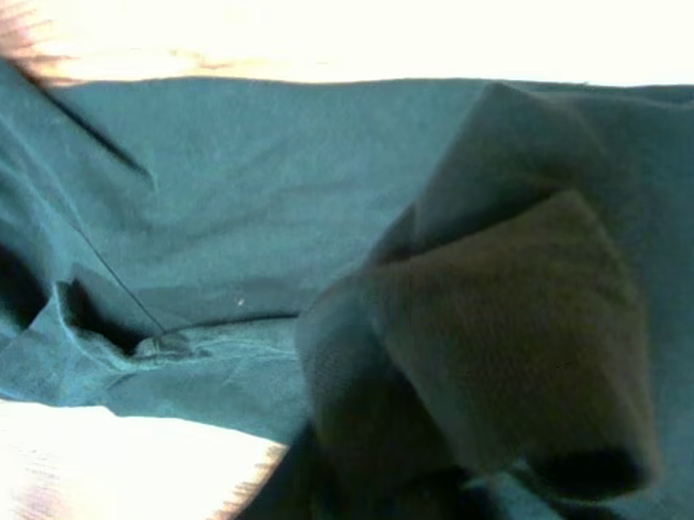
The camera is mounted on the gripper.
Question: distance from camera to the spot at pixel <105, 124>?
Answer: 21 cm

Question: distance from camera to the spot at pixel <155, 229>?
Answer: 20 cm

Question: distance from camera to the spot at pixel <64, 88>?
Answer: 22 cm

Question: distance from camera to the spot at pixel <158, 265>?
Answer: 20 cm

